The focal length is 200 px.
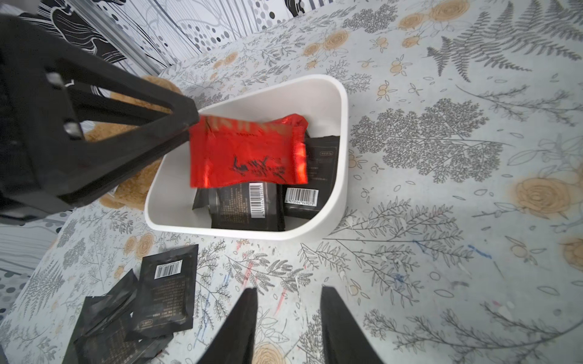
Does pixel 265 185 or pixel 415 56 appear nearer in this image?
pixel 265 185

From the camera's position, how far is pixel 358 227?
0.193 metres

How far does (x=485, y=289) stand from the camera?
140mm

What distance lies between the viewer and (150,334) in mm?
230

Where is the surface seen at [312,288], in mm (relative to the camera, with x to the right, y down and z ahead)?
(22, 91, 188)

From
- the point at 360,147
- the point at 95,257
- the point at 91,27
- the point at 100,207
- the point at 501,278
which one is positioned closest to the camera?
the point at 501,278

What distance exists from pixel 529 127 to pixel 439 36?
14.4cm

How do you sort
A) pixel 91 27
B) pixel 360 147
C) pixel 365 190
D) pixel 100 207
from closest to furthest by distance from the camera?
pixel 365 190 → pixel 360 147 → pixel 100 207 → pixel 91 27

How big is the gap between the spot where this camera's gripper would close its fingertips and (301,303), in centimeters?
10.7

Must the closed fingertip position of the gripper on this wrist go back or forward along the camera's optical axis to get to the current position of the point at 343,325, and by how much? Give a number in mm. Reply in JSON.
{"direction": "back", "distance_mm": 26}

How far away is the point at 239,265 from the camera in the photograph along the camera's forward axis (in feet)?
0.760

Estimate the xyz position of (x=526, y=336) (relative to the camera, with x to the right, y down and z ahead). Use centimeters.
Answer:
(14.5, 8.8, 12.4)

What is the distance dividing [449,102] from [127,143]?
10.61 inches

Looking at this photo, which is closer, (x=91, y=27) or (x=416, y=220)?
(x=416, y=220)

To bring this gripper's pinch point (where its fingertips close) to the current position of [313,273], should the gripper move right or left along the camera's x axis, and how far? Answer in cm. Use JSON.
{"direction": "right", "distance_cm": 2.2}

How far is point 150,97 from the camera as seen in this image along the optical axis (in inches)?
4.66

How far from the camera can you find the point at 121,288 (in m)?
0.280

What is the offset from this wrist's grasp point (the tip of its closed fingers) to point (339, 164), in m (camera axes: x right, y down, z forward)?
(0.038, -0.063, 0.059)

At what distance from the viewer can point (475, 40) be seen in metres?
0.222

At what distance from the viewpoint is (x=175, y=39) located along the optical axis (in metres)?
0.566

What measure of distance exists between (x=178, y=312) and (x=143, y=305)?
0.049m

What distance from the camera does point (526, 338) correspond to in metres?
0.124

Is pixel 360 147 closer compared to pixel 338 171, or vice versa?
pixel 338 171

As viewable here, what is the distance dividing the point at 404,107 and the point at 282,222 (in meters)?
0.177

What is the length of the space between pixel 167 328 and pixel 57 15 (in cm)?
74.9

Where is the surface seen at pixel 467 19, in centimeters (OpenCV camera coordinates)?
(20.8, -17.7, 23.7)

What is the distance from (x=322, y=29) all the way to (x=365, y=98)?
0.615ft
